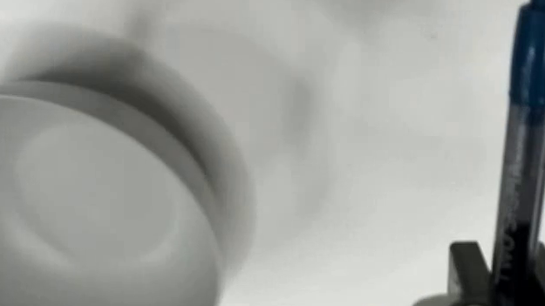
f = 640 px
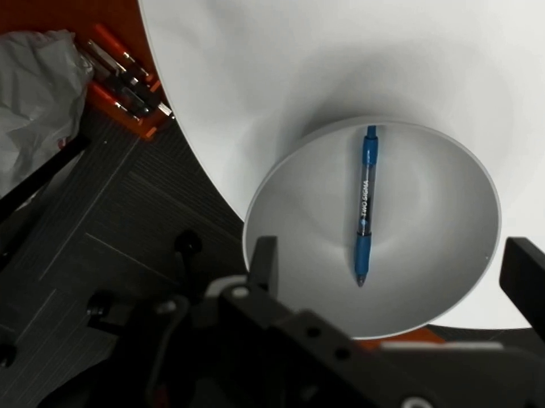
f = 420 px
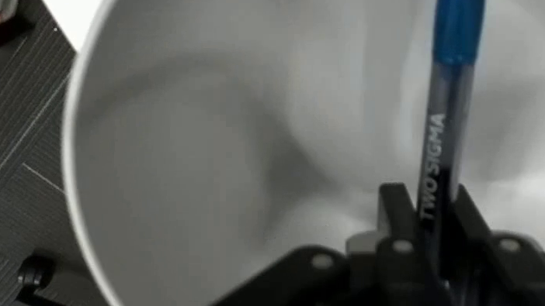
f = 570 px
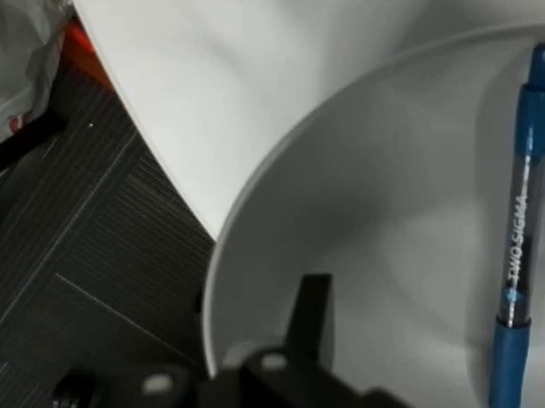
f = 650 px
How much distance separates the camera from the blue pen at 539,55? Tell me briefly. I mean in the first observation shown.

About 130 mm.

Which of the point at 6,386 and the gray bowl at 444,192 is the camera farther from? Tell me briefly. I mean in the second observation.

The farther one is the point at 6,386.

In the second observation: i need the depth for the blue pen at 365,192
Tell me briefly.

About 314 mm from the camera.

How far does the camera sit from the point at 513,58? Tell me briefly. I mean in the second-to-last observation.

Roughly 164 mm.

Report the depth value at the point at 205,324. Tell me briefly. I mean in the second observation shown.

Estimated at 113 mm.

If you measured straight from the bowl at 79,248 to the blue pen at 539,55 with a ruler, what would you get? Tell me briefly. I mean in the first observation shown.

Roughly 327 mm in a straight line.

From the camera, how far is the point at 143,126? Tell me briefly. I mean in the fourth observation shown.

Roughly 222 mm from the viewpoint.

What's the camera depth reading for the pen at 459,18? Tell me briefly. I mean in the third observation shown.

It's 127 mm away.

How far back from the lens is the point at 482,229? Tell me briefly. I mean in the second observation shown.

The camera is 279 mm from the point at 482,229.

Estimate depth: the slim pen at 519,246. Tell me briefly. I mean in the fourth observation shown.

Approximately 197 mm.

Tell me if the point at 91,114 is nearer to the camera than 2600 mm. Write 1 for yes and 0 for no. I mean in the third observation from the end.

1

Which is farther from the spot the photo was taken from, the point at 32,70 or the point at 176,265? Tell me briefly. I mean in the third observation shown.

The point at 32,70 is further away.

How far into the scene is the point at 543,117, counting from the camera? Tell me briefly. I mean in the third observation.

Depth: 171 mm.

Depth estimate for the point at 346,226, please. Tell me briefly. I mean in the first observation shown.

It's about 371 mm away.

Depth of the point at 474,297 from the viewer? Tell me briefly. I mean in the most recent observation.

Around 227 mm.

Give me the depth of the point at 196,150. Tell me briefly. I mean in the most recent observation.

The point at 196,150 sits about 224 mm away.

